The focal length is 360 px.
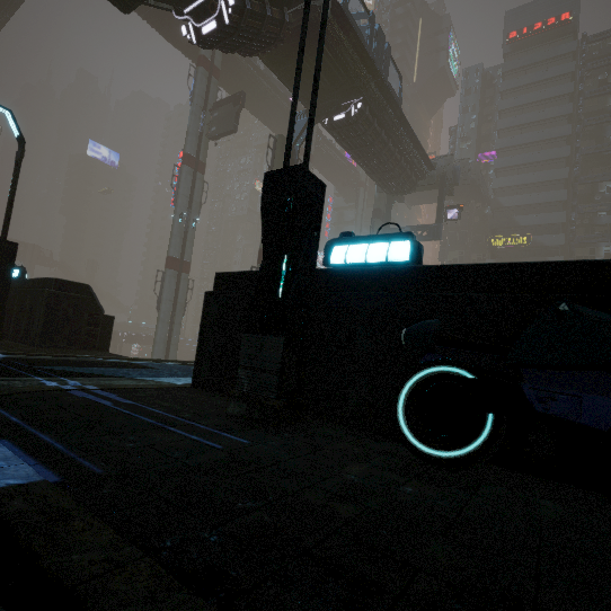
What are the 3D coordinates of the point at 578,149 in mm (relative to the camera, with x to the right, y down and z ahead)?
(36351, -20693, 48678)

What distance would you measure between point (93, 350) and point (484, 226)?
57.3m

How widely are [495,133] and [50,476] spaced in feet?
225

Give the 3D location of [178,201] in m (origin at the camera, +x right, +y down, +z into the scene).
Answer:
(-10.69, -8.73, 30.72)

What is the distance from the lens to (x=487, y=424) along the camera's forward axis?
2.80 metres

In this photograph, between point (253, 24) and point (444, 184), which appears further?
point (444, 184)

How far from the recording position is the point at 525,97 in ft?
172

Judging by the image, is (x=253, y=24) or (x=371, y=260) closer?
(x=371, y=260)

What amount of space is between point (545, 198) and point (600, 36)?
24.7m

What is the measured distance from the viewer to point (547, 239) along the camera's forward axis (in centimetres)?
4776

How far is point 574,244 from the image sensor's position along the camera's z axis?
47.1 meters

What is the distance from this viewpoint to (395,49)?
70.2 metres

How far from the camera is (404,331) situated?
359 centimetres

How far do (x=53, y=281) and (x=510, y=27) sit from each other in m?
71.7

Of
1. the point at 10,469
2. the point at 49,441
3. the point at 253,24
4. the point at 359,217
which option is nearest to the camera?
the point at 10,469

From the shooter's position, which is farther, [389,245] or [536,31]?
[536,31]

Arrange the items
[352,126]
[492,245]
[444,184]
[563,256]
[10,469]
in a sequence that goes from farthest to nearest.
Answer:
[492,245] → [563,256] → [444,184] → [352,126] → [10,469]

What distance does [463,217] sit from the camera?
56.1 meters

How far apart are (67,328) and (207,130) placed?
2784 centimetres

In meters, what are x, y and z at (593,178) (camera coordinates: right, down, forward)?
(38.35, -16.82, 48.60)

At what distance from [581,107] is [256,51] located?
51.5m

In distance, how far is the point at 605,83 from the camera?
49745mm

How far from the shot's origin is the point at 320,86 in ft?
75.0
